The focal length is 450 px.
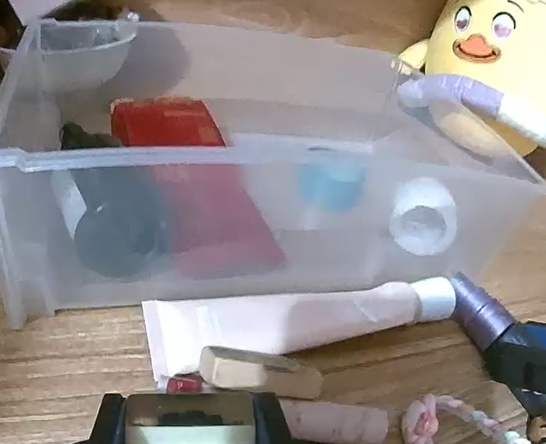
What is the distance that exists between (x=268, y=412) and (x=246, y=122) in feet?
0.782

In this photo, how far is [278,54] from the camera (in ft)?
0.930

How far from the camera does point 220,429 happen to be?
10.3 cm

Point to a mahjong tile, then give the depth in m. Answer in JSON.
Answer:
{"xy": [190, 442], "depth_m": 0.101}

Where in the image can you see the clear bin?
(236, 172)

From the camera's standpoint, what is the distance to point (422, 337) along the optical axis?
0.668 feet

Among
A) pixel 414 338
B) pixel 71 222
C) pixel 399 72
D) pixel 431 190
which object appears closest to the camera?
pixel 71 222

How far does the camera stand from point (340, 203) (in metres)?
0.168

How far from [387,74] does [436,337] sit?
0.201 meters

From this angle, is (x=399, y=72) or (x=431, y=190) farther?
(x=399, y=72)

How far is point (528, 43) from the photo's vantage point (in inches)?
12.86

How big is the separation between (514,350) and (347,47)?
21.8 cm

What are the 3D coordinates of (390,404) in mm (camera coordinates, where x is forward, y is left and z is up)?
(169, -50, -72)

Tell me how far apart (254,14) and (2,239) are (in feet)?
1.097

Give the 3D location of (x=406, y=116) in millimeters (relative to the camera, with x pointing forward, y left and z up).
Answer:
(318, -100, 80)

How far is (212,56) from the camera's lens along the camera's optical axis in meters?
0.270

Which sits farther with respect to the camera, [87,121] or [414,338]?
[87,121]

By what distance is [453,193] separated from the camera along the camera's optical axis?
0.185 metres

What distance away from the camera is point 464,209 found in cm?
19.6
